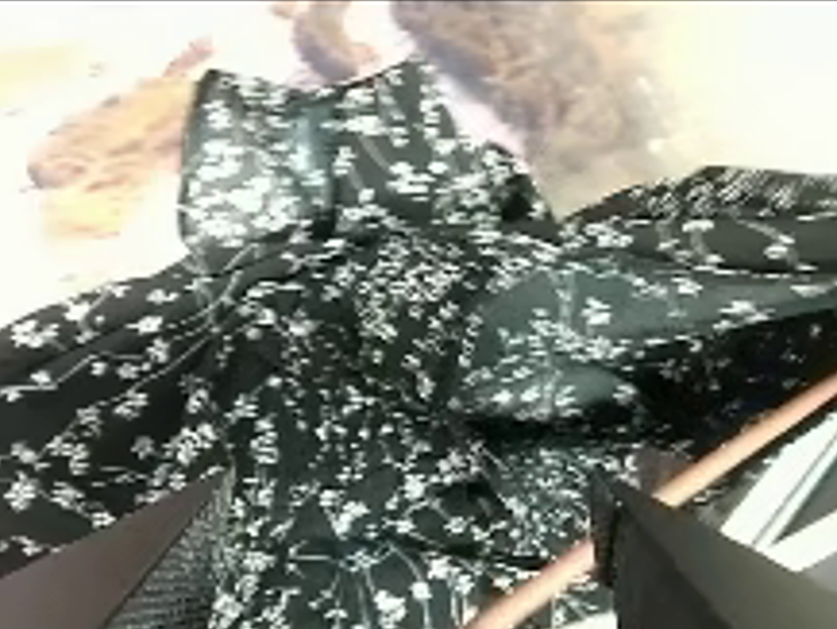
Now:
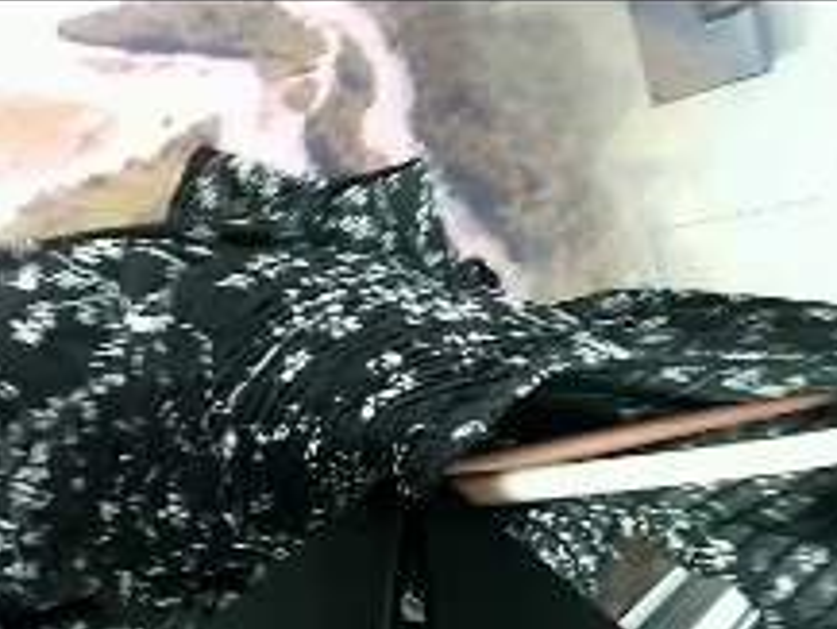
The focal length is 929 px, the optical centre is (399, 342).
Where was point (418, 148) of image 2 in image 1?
[402, 36]
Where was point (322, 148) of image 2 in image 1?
[311, 46]
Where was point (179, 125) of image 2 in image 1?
[176, 43]
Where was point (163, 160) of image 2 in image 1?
[169, 76]
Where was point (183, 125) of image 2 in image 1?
[182, 47]
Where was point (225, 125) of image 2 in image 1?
[217, 38]
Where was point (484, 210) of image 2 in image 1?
[469, 80]
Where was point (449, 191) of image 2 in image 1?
[437, 70]
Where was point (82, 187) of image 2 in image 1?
[101, 110]
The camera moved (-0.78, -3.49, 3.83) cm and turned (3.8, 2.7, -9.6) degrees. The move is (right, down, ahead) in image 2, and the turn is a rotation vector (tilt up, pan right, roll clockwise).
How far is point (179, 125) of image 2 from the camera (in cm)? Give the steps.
Match in image 1: (176, 43)
Lens distortion: small
Without the rotation = (176, 43) rotated by (-3.8, -2.7, 9.6) degrees = (182, 70)
Parallax in y = 70 − 125 = -55 px
Pixels from centre = 70 − 342 = -272 px
Depth = (focal length × move down − pixels from centre × move ahead) / parallax = (929 × (-3.49) − (-272) × 3.83) / (-55) = (-3242.21 − (-1041.76)) / (-55) = -2200.45 / (-55) = 40.0 cm
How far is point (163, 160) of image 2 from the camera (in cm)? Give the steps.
Match in image 1: (169, 76)
Lens distortion: small
Without the rotation = (169, 76) rotated by (-3.8, -2.7, 9.6) degrees = (169, 101)
Parallax in y = 101 − 160 = -59 px
Pixels from centre = 101 − 342 = -241 px
Depth = (focal length × move down − pixels from centre × move ahead) / parallax = (929 × (-3.49) − (-241) × 3.83) / (-59) = (-3242.21 − (-923.03)) / (-59) = -2319.18 / (-59) = 39.3 cm
